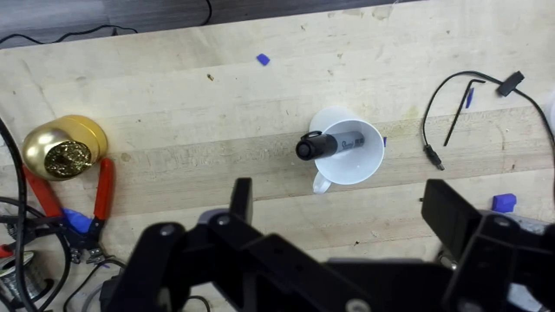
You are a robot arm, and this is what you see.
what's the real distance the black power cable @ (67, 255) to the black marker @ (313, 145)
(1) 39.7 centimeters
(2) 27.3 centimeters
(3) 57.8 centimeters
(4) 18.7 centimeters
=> 1
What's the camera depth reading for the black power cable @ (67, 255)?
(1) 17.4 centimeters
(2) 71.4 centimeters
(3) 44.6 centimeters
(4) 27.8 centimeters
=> 3
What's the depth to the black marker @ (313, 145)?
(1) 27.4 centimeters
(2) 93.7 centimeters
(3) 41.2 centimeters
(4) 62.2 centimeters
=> 1
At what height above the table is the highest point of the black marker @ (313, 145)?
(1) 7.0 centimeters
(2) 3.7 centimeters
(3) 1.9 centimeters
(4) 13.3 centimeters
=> 4
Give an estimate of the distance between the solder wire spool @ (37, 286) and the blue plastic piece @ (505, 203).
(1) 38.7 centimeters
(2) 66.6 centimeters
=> 2
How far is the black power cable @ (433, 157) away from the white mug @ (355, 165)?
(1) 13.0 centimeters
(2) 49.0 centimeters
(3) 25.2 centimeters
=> 1
